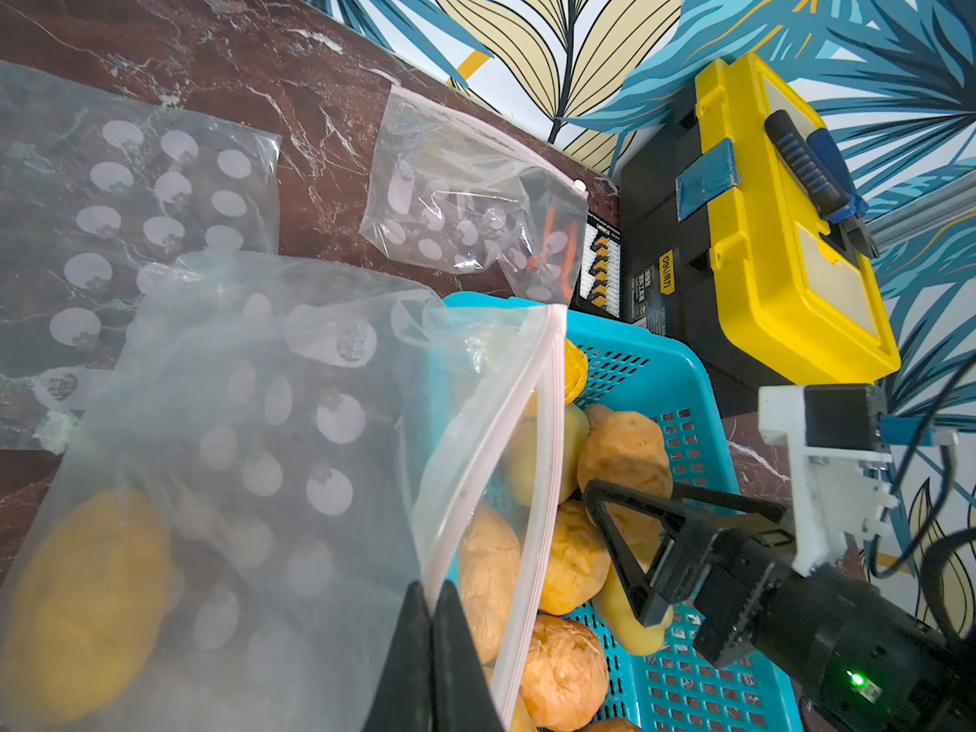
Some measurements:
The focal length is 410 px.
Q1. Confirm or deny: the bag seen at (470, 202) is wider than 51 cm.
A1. No

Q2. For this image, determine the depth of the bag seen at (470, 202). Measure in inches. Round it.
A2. 17 in

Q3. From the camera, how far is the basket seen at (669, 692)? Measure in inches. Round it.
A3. 13 in

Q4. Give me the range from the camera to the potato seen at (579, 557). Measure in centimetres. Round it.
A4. 29 cm

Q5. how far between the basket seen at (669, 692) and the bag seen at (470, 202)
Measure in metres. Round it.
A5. 0.45 m

